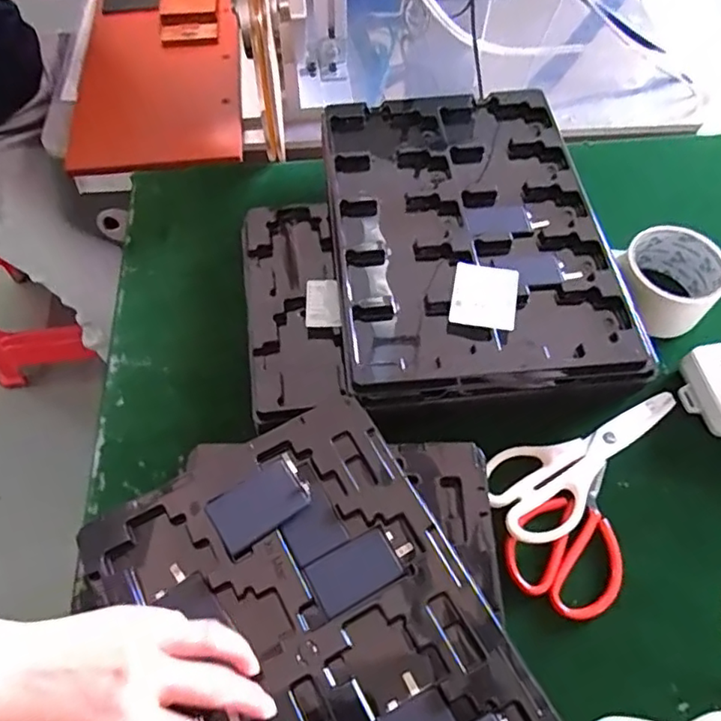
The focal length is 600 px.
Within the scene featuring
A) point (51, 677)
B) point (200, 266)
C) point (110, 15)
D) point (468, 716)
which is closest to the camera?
point (51, 677)

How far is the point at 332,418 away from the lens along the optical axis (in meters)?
0.45

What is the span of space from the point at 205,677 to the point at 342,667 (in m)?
0.09

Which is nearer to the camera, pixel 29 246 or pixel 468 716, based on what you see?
pixel 468 716

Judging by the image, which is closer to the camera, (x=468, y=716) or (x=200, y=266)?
(x=468, y=716)

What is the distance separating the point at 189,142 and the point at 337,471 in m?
0.60

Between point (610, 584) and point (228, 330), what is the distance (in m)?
0.37

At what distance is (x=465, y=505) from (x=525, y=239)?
0.25 m

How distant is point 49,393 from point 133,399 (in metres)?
1.80

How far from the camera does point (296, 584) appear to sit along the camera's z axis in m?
0.39

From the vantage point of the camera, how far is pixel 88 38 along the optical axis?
2.780 ft

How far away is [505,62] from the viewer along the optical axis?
1.12 m

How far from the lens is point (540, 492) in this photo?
18.81 inches

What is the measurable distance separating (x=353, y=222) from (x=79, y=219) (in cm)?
54.1

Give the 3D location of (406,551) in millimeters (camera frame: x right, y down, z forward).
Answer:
(31, 130, 405)

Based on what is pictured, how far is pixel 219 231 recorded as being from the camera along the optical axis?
601 millimetres

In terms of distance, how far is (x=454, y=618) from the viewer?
384 millimetres

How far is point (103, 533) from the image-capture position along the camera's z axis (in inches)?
15.70

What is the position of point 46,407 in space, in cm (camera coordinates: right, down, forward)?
(-110.8, 16.5, 206.7)

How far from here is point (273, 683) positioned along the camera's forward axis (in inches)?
14.07

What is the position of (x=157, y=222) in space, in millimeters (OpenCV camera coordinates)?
(-211, -143, 614)

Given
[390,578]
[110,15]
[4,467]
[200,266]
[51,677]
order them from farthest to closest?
[4,467] → [110,15] → [200,266] → [390,578] → [51,677]
